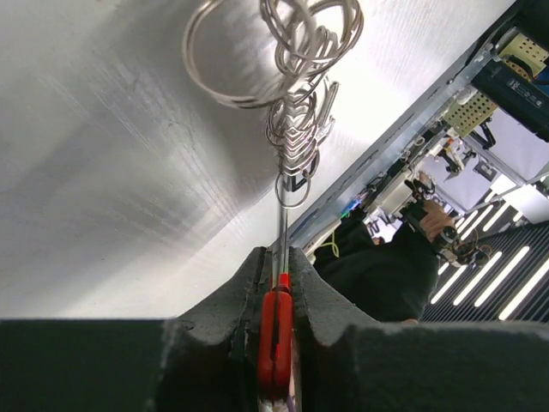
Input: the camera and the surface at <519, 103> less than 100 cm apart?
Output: Yep.
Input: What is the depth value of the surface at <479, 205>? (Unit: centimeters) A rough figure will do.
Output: 446 cm.
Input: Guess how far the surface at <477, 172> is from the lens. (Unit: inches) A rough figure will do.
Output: 164 in.
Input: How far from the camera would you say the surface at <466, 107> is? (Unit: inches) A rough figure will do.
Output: 37 in.
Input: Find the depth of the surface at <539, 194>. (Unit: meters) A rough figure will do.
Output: 4.19 m.
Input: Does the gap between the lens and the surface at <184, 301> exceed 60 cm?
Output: Nope.
